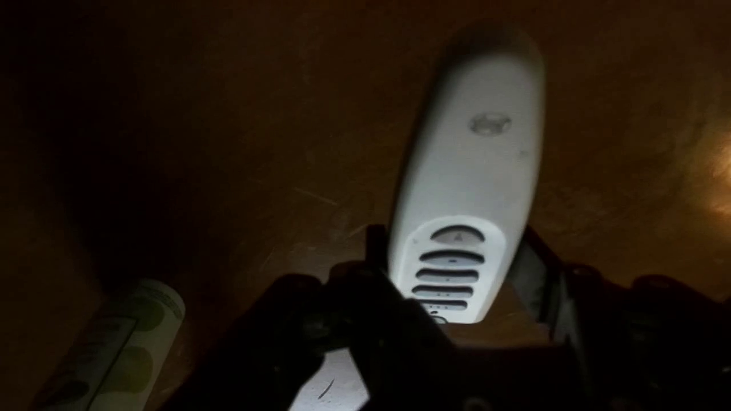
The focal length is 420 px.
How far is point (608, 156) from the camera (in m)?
0.279
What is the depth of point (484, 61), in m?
0.104
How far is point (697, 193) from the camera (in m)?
0.296
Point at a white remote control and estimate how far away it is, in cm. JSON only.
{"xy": [468, 170], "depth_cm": 12.2}
